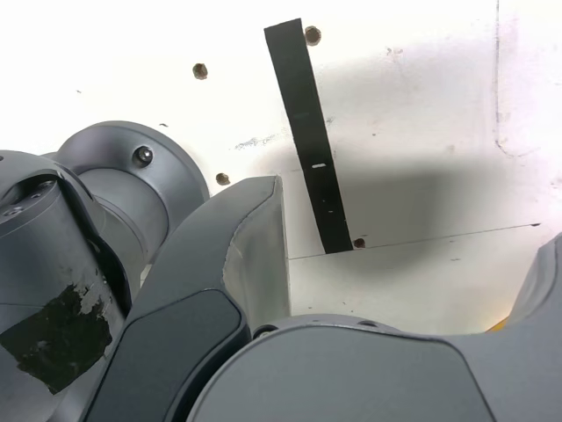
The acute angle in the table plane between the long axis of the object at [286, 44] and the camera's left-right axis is 74 deg.
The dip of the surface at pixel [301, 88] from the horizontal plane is 0 deg.
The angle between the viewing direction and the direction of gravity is 32 deg.
